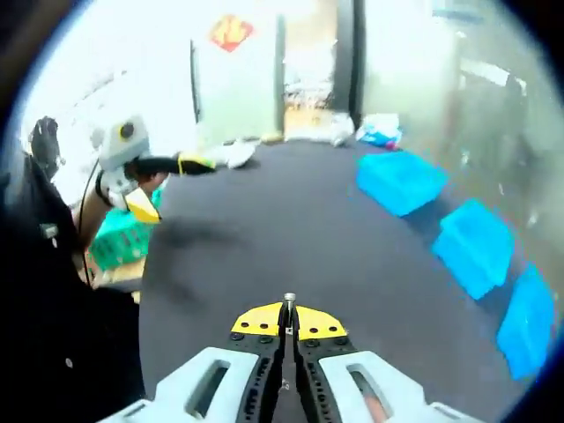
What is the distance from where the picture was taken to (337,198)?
294mm

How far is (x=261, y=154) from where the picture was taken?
1.451 feet

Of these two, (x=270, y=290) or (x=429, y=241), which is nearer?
(x=270, y=290)

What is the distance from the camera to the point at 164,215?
0.864ft

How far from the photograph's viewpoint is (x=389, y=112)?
52.6 cm

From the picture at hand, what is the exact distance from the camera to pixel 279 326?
0.259ft

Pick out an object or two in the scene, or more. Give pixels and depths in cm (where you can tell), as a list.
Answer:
- small screw (289, 302): 11.4 cm
- green crate (119, 238)
- bins (401, 181)

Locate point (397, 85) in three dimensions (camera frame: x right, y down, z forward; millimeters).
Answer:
(362, -447, 438)

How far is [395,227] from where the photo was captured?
0.789ft

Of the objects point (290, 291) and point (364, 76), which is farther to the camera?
point (364, 76)

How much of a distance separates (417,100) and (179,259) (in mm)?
709

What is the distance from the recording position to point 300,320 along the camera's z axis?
9.0 centimetres

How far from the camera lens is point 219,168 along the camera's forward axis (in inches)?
15.24

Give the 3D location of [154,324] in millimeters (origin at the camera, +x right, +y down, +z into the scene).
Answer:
(-140, 110, 128)

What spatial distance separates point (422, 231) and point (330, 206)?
0.503 ft

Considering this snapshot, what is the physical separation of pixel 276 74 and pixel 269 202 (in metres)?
1.51

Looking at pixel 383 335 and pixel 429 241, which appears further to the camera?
pixel 429 241

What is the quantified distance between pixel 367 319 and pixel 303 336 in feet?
0.34
